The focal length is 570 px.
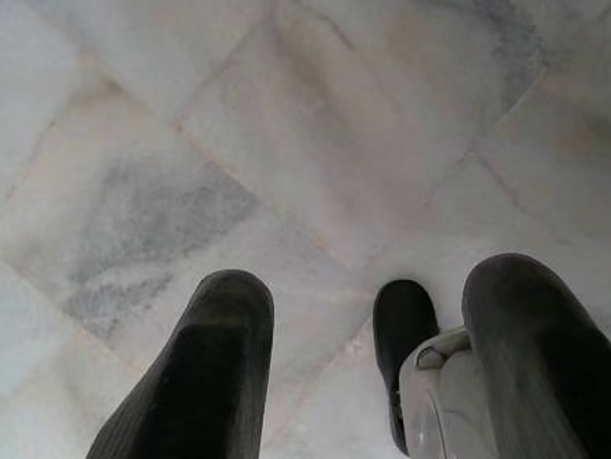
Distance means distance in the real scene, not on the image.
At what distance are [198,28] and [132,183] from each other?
192 millimetres

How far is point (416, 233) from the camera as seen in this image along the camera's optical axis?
62.7 centimetres

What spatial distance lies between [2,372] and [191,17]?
46.8 centimetres

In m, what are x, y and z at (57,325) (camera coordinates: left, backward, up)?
(0.288, -0.664, -0.112)

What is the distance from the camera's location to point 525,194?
0.615 metres

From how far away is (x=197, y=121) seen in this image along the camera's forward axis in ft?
2.161

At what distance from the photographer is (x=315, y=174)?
2.106ft

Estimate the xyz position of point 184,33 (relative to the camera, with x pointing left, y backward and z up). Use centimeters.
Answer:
(13.6, -66.5, 22.2)

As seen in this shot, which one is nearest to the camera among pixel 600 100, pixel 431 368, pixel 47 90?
pixel 431 368

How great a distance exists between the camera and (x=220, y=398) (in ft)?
0.213

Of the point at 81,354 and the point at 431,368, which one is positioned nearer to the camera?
the point at 431,368

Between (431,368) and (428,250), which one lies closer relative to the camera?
(431,368)

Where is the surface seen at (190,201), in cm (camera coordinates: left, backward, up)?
(13.0, -65.5, 3.1)

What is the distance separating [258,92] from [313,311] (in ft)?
0.839

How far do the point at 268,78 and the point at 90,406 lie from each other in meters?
0.430

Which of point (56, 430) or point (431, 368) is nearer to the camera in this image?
point (431, 368)

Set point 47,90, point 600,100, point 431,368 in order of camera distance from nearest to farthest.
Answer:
point 431,368
point 600,100
point 47,90

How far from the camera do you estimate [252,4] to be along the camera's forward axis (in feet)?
2.164

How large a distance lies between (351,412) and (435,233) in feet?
0.729

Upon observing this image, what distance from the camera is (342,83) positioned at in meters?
0.644

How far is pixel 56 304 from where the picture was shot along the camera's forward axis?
0.666m

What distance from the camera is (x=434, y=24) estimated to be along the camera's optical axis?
2.088ft

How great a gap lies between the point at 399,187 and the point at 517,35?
0.212 m
